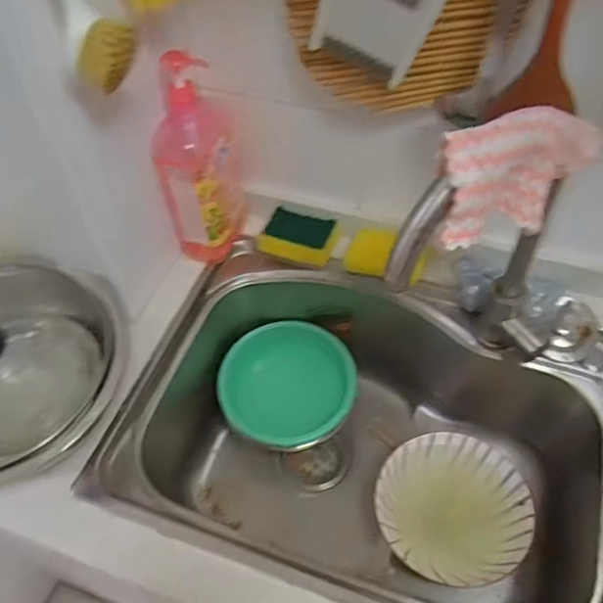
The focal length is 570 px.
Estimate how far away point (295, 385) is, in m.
0.817
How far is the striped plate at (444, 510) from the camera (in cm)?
74.2
